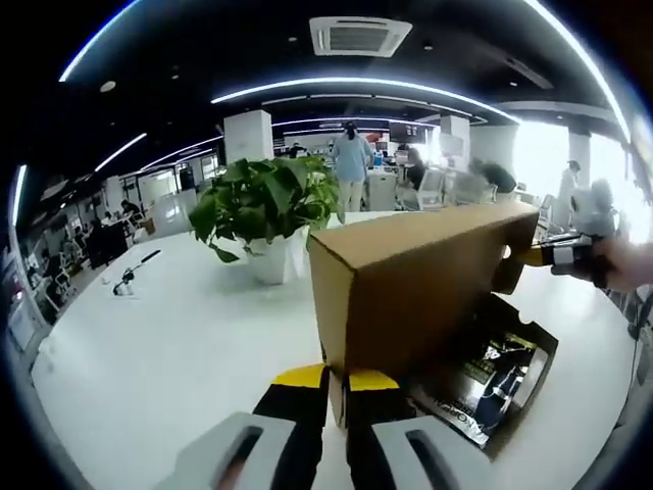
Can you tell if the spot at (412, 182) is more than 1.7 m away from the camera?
yep
